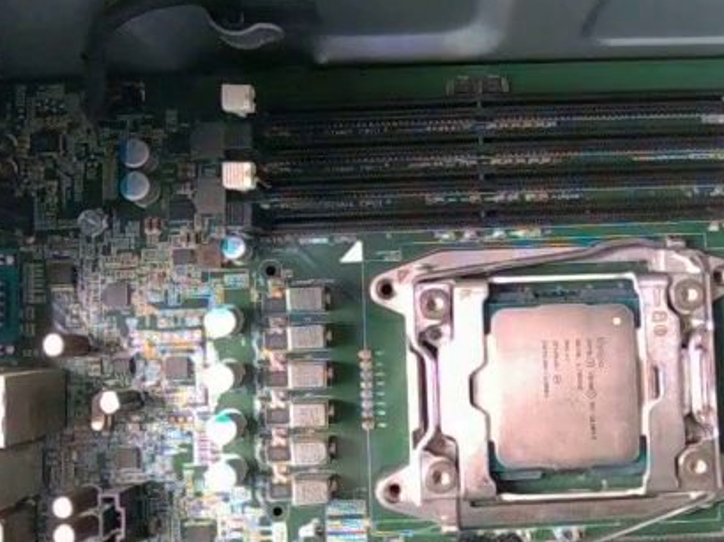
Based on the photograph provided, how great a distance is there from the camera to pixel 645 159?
7.42 inches

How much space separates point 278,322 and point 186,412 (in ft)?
0.117

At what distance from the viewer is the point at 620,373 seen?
179 millimetres

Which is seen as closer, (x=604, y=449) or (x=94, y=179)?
(x=604, y=449)

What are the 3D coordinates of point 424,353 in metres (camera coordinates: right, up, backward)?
(0.017, -0.022, -0.188)

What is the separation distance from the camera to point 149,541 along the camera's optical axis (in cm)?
19.8

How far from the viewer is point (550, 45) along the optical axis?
0.188m

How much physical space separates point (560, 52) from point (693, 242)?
0.215ft

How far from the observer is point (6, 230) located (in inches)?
7.71

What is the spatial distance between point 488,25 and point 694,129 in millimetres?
65

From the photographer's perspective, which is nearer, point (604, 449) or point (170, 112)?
point (604, 449)

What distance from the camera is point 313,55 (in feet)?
0.655

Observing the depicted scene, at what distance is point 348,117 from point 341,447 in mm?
92

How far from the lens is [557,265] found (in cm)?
18.9

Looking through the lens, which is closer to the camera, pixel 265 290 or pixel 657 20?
pixel 657 20

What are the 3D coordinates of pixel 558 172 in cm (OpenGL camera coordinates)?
(5.5, 2.8, -19.1)

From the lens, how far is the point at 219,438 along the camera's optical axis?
189mm

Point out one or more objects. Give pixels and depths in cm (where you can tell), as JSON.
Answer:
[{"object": "cpu cover", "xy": [687, 383], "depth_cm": 18.0}, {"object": "thin wire locking lever", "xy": [640, 526]}]
